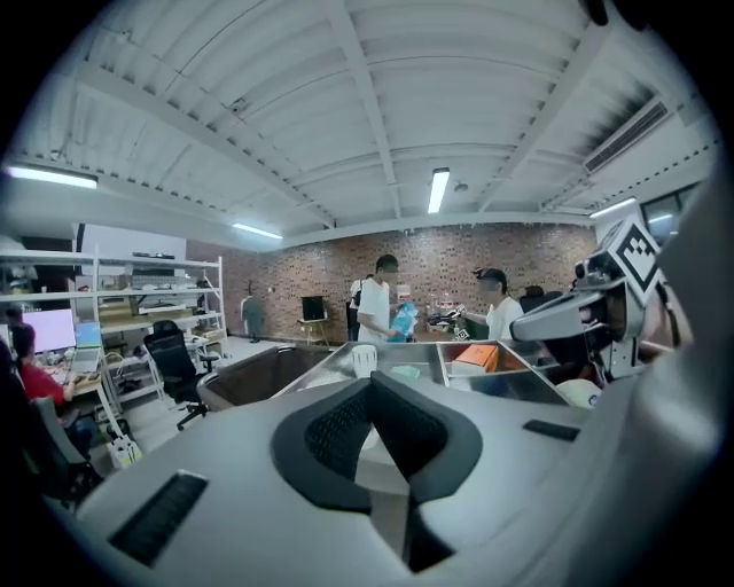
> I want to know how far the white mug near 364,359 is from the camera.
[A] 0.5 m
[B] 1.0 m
[A] 0.5 m
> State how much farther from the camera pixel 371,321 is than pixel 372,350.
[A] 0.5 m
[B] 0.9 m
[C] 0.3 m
[B] 0.9 m
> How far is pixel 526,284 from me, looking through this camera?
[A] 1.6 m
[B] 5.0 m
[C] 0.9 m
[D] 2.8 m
[D] 2.8 m
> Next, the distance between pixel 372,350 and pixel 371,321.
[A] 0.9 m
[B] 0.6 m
[A] 0.9 m
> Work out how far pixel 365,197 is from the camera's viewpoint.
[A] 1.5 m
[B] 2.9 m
[B] 2.9 m
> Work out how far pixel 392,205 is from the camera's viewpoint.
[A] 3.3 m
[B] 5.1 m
[A] 3.3 m
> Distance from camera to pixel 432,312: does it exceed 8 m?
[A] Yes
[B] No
[B] No
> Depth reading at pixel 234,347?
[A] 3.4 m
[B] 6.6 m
[A] 3.4 m
